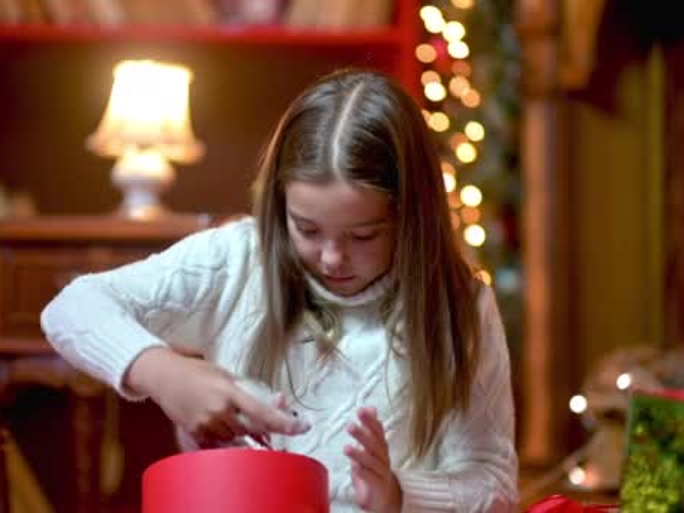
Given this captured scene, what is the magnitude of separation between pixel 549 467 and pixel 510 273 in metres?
0.81

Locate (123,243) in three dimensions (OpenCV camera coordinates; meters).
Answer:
(-0.37, -0.02, 2.49)

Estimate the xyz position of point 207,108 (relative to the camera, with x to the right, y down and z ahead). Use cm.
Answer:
(-28, -31, 311)

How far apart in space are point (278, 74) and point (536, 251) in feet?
5.12

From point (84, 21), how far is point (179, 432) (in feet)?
3.99

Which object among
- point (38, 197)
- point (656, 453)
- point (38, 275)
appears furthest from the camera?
point (38, 197)

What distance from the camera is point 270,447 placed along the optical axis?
158 centimetres

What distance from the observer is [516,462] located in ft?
5.71

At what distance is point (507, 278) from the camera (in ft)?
15.4

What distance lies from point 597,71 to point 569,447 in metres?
1.10

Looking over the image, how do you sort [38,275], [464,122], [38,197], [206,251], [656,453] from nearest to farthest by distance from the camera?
[656,453] → [206,251] → [38,275] → [38,197] → [464,122]

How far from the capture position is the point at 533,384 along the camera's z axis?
4.48 meters

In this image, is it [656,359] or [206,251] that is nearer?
[206,251]

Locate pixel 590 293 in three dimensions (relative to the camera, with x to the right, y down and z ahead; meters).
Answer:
(0.73, 0.11, 4.32)

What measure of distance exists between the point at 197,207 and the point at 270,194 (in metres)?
1.47

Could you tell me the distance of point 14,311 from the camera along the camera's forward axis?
245 cm

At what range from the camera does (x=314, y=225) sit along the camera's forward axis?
159 cm

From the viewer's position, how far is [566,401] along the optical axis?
4.31 m

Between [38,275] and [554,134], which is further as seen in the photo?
[554,134]

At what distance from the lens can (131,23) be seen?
9.45 ft

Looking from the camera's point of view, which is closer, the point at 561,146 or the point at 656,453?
the point at 656,453

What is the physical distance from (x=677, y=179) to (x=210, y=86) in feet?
4.49

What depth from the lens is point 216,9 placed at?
3.00 m
